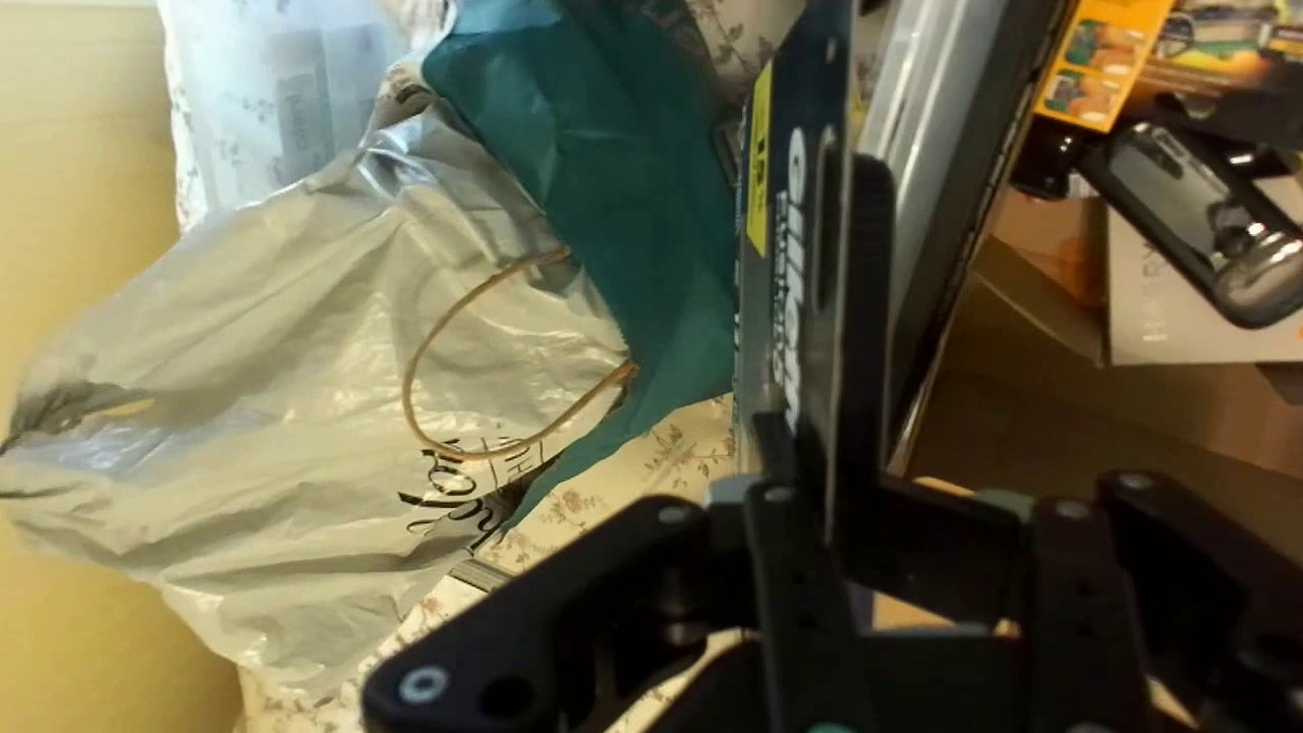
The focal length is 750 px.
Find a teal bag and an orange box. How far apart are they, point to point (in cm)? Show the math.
Teal bag: pixel (612, 172), depth ≈ 36.9 cm
Orange box: pixel (1106, 61), depth ≈ 40.9 cm
Offset across the image ≈ 27.7 cm
Depth offset = 40.9 - 36.9 = 4.0 cm
Distance = sqrt(offset across the image^2 + depth offset^2) = sqrt(27.7^2 + 4.0^2) = 28.0 cm
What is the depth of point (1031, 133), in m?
0.470
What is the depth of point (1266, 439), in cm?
51.2
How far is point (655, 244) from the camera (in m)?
0.373
